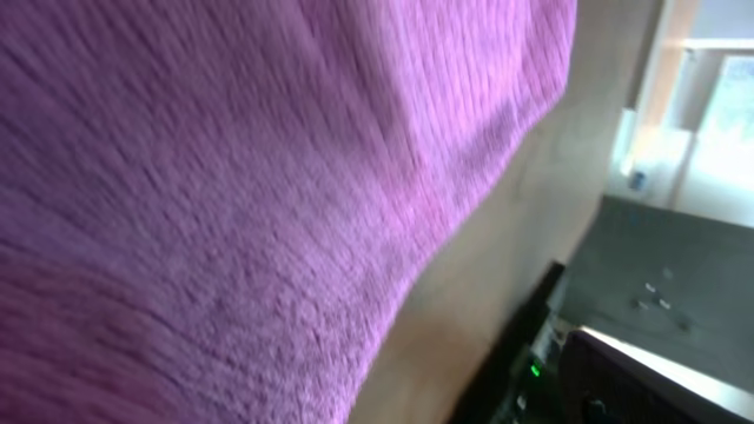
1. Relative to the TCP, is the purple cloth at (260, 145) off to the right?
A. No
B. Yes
A.
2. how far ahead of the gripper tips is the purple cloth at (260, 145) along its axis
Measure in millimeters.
21 millimeters
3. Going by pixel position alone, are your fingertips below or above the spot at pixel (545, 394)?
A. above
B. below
A.
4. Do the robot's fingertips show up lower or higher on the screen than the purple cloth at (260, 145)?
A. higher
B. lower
B.
